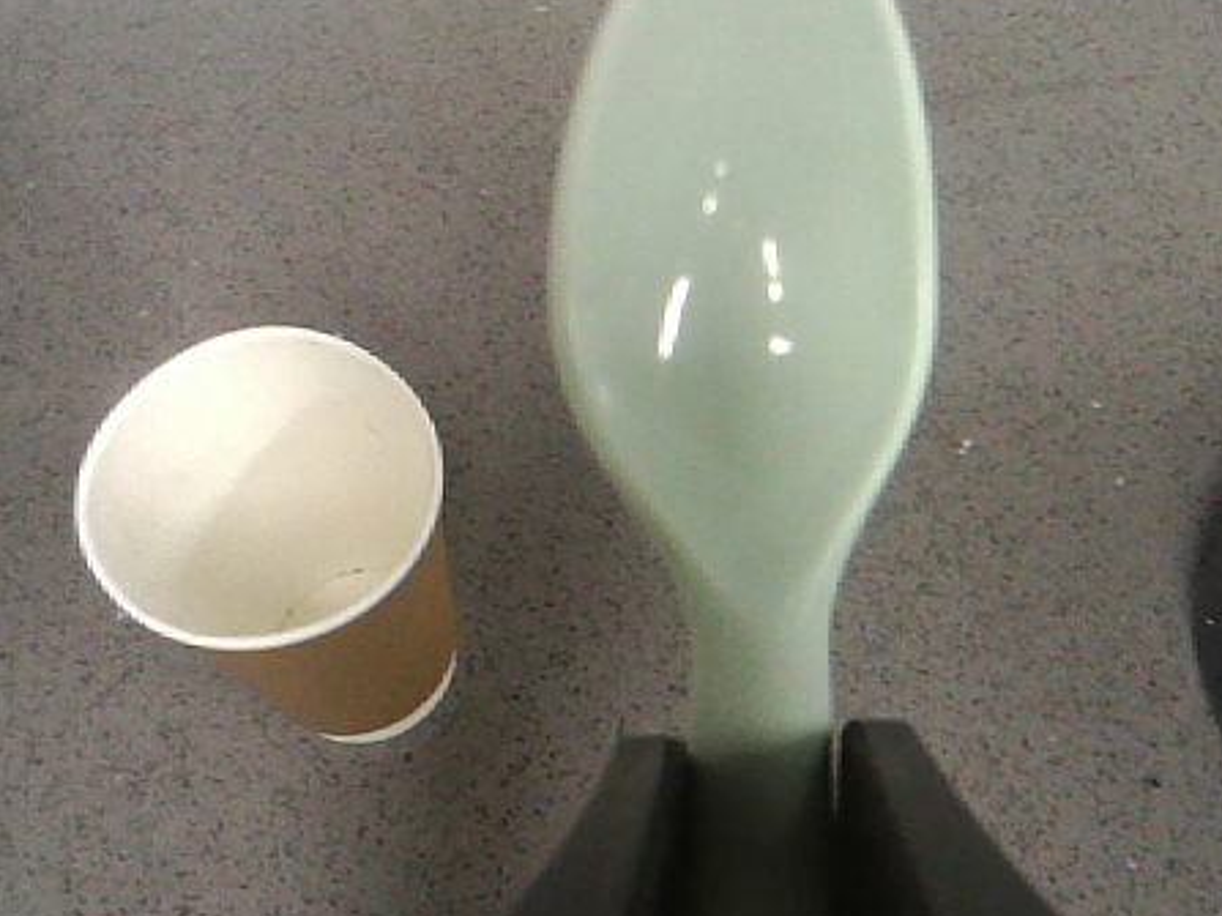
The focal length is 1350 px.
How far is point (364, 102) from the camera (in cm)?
56.3
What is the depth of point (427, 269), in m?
0.53
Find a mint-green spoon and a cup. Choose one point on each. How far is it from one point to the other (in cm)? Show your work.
Mint-green spoon: pixel (744, 321), depth ≈ 12.0 cm
Cup: pixel (280, 531), depth ≈ 42.3 cm
Difference in the image plane ≈ 15.2 cm
Depth difference = 42.3 − 12.0 = 30.3 cm
Total distance = √(difference in the image plane² + depth difference²) = √(15.2² + 30.3²) = 33.9 cm
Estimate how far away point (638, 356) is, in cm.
11.9
